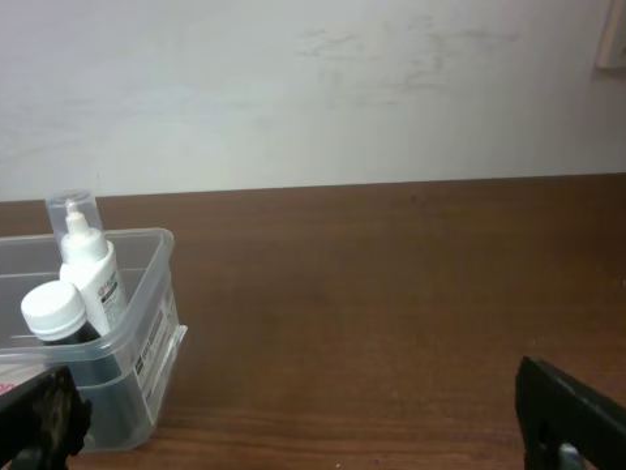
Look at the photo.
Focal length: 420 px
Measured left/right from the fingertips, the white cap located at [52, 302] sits 13 cm left.
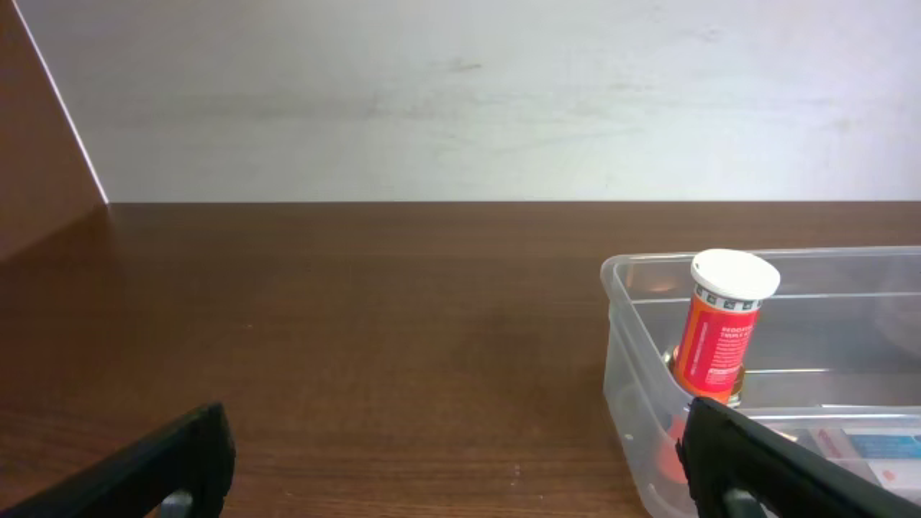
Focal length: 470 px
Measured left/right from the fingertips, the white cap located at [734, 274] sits 12 cm right.
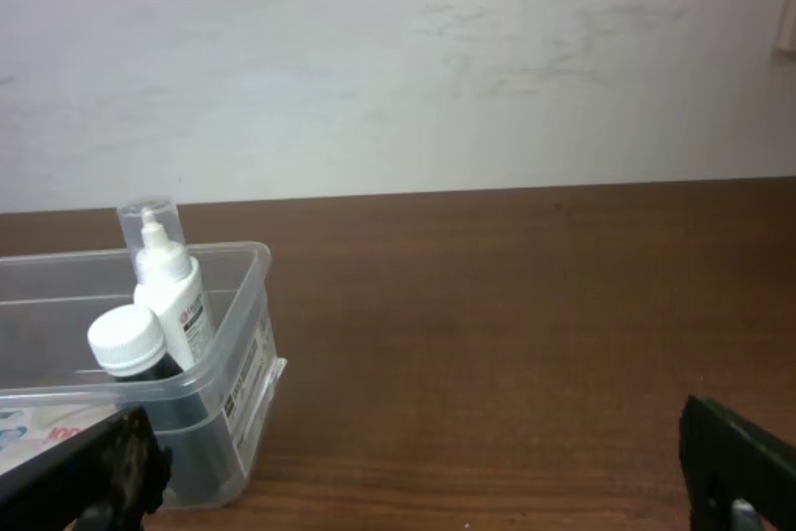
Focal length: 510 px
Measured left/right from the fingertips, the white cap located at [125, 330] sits 13 cm left.
